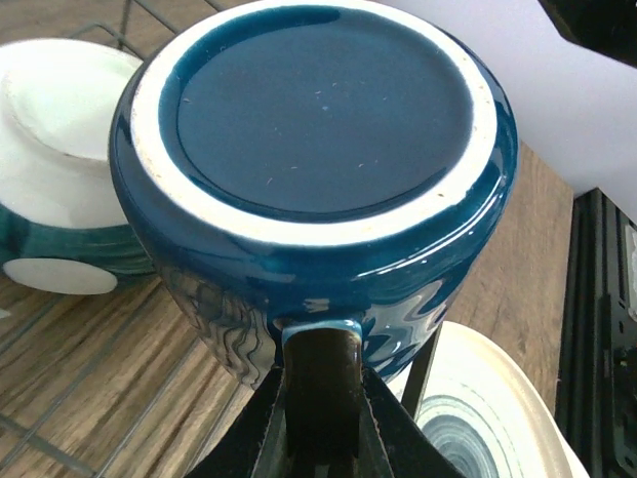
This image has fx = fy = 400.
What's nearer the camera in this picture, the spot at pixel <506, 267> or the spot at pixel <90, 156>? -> The spot at pixel <90, 156>
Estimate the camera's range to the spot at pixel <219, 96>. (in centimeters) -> 8.0 cm
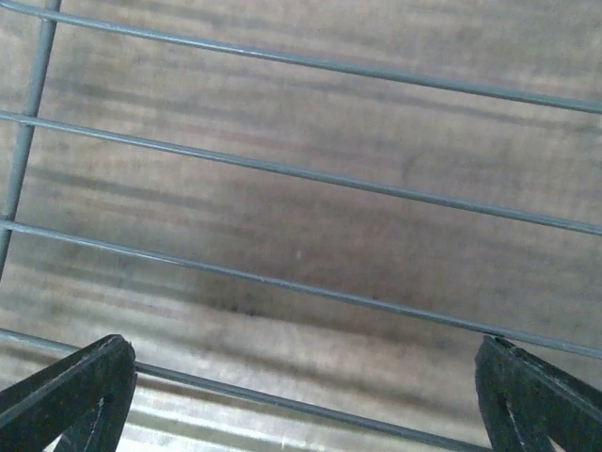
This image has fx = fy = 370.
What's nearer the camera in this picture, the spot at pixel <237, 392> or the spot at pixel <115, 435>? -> The spot at pixel <115, 435>
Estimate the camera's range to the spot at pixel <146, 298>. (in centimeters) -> 11.9 cm
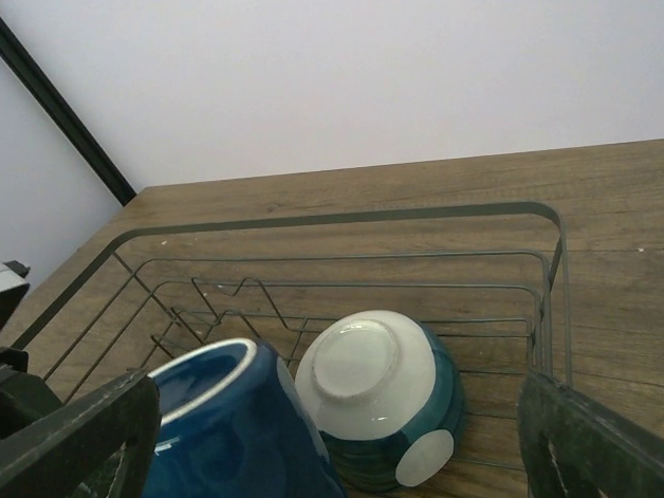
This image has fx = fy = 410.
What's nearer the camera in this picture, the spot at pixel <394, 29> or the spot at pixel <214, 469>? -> The spot at pixel <214, 469>
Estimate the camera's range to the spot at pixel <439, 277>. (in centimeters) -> 38.9 cm
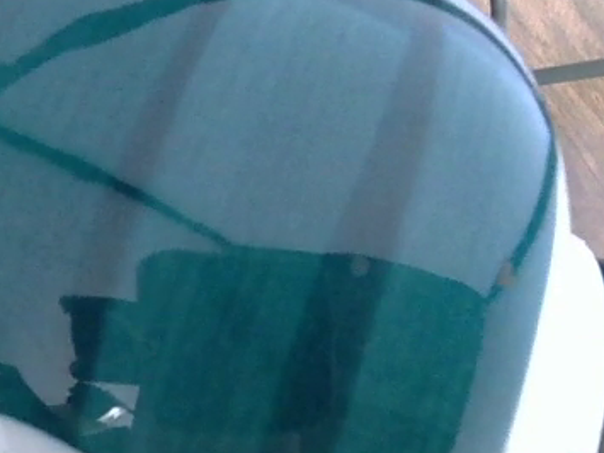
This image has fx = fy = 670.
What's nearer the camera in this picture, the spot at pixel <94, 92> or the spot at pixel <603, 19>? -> The spot at pixel <94, 92>
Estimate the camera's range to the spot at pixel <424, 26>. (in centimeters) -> 6.1 cm
